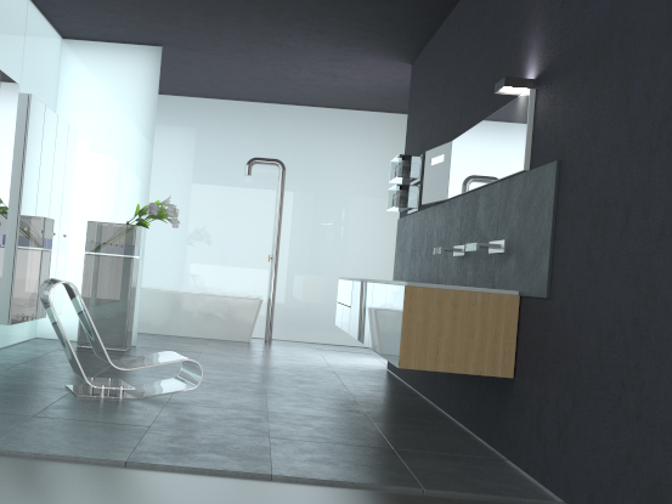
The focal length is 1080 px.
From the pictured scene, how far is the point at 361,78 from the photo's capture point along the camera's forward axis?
14.7m

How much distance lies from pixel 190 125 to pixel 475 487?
474 inches

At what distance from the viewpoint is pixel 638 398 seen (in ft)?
15.9

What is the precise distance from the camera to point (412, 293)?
6.99 metres

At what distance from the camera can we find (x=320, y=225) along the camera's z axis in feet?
56.6

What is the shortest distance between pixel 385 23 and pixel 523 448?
6.00m

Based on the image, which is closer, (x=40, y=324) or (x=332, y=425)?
(x=332, y=425)

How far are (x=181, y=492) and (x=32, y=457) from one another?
996 mm

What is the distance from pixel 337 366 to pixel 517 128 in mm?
6327

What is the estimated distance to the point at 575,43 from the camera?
6.31 metres

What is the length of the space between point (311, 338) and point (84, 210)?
522 cm

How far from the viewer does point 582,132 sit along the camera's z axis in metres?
6.01

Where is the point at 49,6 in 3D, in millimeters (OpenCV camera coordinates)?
(-3155, -2710, 11614)

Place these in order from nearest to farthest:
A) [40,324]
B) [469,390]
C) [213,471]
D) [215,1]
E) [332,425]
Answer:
1. [213,471]
2. [332,425]
3. [469,390]
4. [215,1]
5. [40,324]

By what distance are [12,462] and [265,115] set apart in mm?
12262

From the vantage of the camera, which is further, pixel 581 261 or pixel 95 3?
pixel 95 3

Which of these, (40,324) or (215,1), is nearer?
(215,1)

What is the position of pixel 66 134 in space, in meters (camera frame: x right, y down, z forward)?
(-3.05, -1.33, 11.94)

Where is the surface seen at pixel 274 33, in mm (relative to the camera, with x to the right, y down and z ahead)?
(-708, -2493, 12252)

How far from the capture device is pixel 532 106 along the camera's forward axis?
23.4 feet

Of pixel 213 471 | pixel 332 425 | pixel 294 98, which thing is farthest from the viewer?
pixel 294 98

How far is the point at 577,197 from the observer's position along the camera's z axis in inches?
236

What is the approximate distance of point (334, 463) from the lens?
20.6 feet
